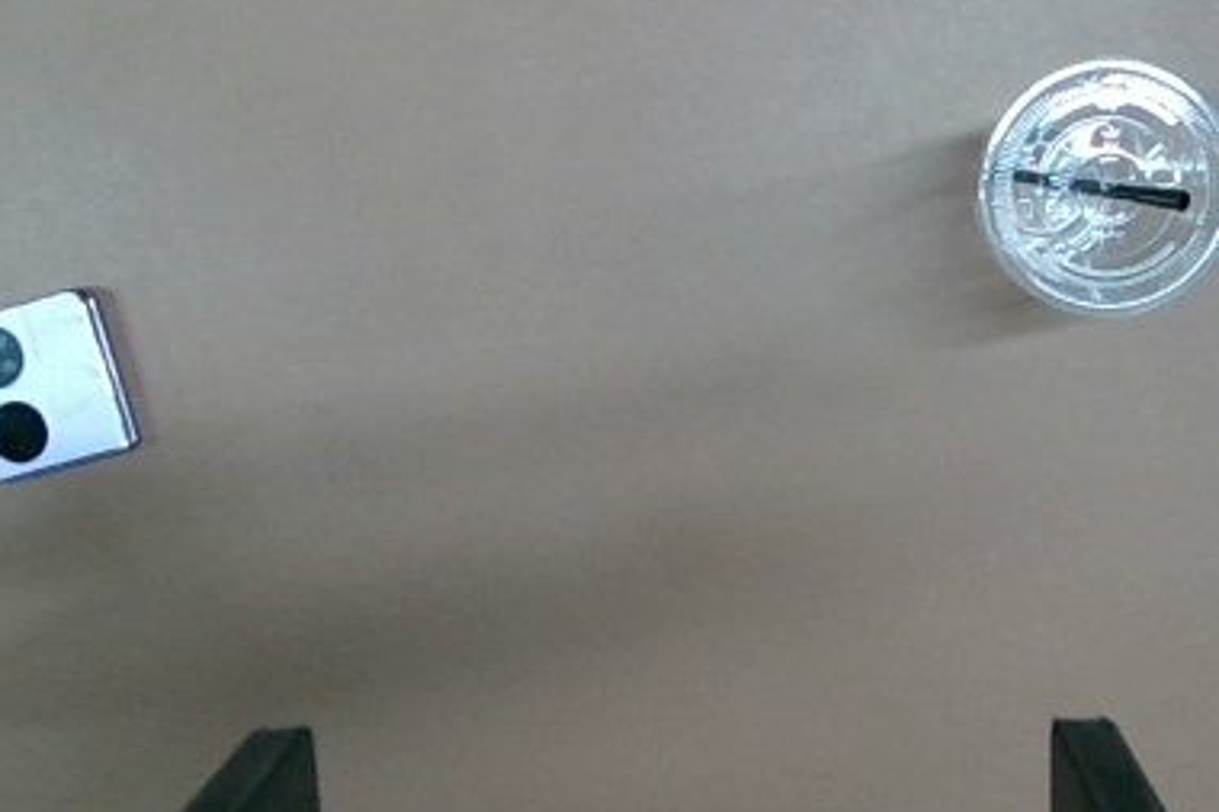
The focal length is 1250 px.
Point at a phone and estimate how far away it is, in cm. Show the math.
Location: (43, 383)
Edge pixels: (20, 306), (68, 466)
Size in the image = sqrt((68 - 20)^2 + (466 - 306)^2) = 167 px
Physical size: about 8.6 cm
Depth = focal length * physical size / size in the image = 1250 * 8.6 / 167 = 64.4 cm
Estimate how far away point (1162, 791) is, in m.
0.636
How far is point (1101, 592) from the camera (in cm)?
62.8
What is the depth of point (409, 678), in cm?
65.0
